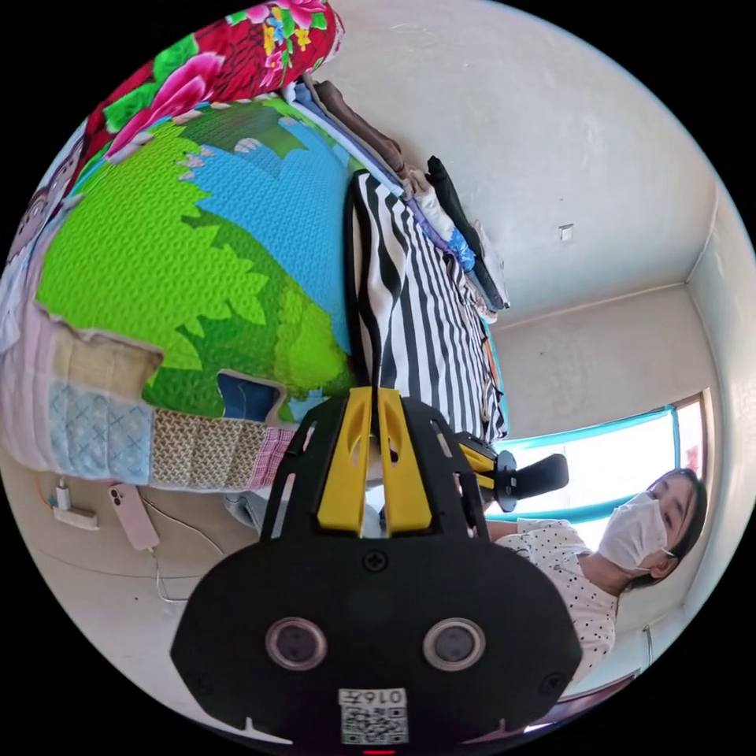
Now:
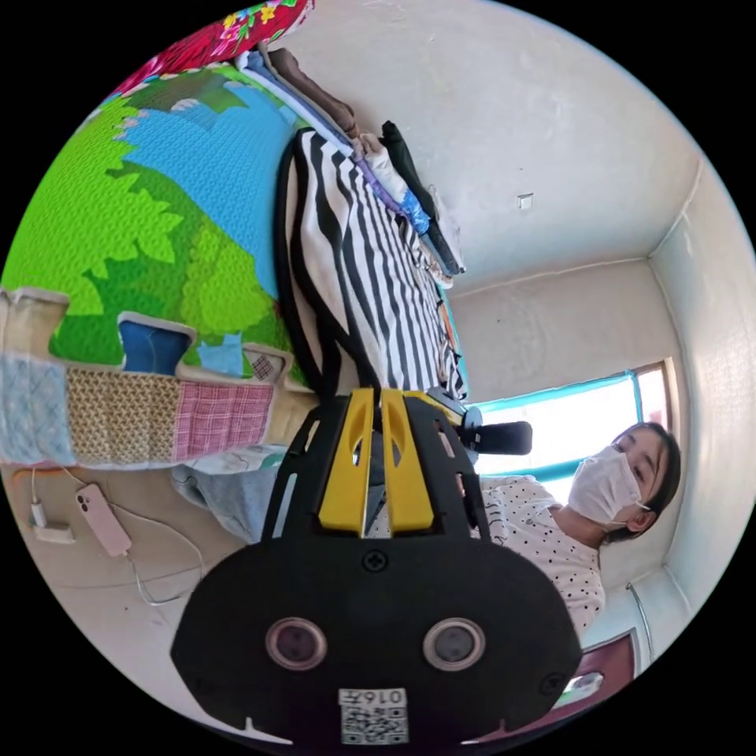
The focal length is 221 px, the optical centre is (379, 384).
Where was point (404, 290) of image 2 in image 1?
[452, 332]
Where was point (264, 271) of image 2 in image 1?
[339, 329]
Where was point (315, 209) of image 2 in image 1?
[378, 261]
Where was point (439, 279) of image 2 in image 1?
[483, 315]
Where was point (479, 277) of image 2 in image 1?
[522, 310]
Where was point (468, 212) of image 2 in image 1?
[511, 245]
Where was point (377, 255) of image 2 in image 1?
[430, 300]
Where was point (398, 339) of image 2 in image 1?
[446, 383]
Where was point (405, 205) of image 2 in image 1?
[453, 244]
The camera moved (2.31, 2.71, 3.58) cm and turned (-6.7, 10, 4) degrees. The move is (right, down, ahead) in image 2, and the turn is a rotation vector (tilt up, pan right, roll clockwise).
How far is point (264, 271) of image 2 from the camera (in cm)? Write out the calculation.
Same point in image 1: (339, 329)
Lens distortion: too large to triangulate
Estimated depth ≈ 18.3 cm
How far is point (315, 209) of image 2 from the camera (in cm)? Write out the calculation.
Same point in image 1: (378, 261)
Lens distortion: too large to triangulate
Estimated depth ≈ 25.2 cm
